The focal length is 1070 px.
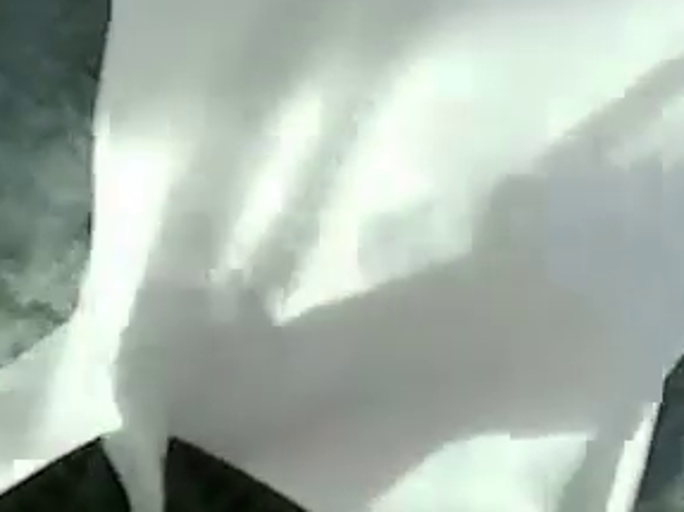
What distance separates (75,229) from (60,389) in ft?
0.08

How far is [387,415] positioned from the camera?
160mm

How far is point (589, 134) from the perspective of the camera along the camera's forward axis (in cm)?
15.3

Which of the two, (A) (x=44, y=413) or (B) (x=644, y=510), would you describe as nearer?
(A) (x=44, y=413)

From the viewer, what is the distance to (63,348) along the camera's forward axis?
166mm

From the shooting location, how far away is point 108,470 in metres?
0.12

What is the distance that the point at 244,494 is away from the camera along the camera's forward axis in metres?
0.12

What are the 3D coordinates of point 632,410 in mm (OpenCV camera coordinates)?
(43, 23, 168)

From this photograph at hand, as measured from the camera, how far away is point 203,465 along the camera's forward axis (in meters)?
0.13

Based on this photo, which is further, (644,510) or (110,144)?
(644,510)

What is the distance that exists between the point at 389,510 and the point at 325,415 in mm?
19

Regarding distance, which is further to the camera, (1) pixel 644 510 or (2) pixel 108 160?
(1) pixel 644 510

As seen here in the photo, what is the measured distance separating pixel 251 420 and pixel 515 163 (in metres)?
0.05

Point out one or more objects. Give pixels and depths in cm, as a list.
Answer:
- white shirt (396, 148): 15.1 cm

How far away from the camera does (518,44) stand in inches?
5.90

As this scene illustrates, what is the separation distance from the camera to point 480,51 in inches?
5.89

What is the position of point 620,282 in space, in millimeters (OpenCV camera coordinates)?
(40, 4, 161)

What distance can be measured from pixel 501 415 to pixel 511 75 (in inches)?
1.97
